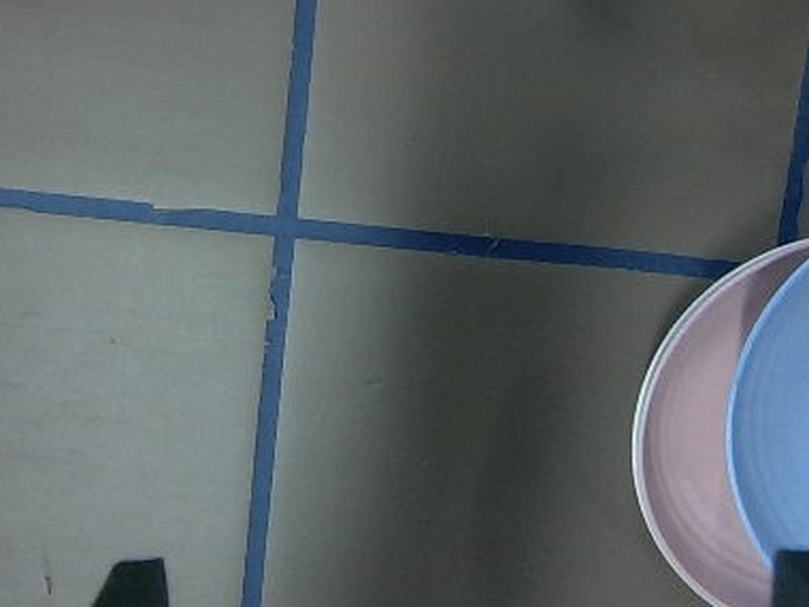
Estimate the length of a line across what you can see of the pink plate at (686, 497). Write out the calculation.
Physical size ≈ 15.9 cm
Edge pixels: (691, 585), (743, 264)
Apparent size = √((743 - 691)² + (585 - 264)²) = 325 px
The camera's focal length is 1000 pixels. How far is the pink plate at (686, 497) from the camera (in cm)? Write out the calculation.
Depth = focal length × physical size / apparent size = 1000 × 15.9 / 325 = 48.9 cm
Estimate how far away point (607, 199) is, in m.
0.482
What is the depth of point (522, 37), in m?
0.468
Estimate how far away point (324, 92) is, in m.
0.472
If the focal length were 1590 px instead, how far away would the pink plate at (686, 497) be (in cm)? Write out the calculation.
Depth = focal length × physical size / apparent size = 1590 × 15.9 / 325 = 77.8 cm
